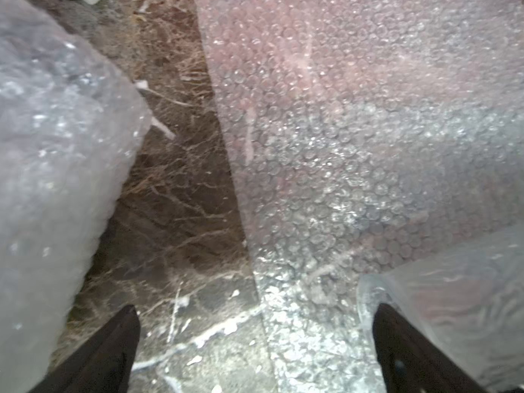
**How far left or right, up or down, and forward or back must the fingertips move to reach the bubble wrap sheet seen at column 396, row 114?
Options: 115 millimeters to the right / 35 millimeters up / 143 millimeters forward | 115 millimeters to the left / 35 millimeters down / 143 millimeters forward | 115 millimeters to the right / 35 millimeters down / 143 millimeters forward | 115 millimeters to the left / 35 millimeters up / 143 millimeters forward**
115 millimeters to the right / 35 millimeters up / 143 millimeters forward

